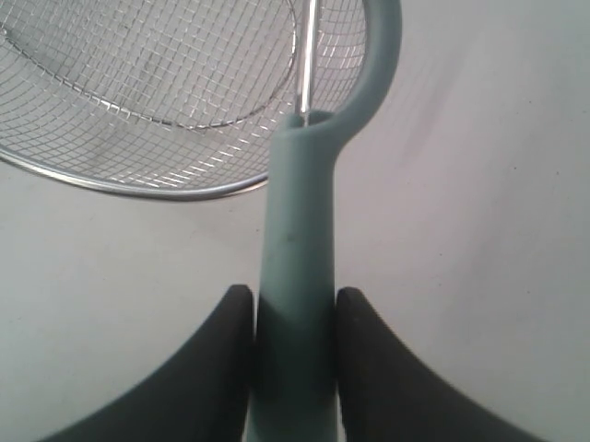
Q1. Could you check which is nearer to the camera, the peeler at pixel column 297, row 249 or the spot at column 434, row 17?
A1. peeler at pixel column 297, row 249

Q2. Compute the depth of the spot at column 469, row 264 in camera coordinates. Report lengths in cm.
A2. 26.4

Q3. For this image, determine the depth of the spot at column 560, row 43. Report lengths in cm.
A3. 26.0

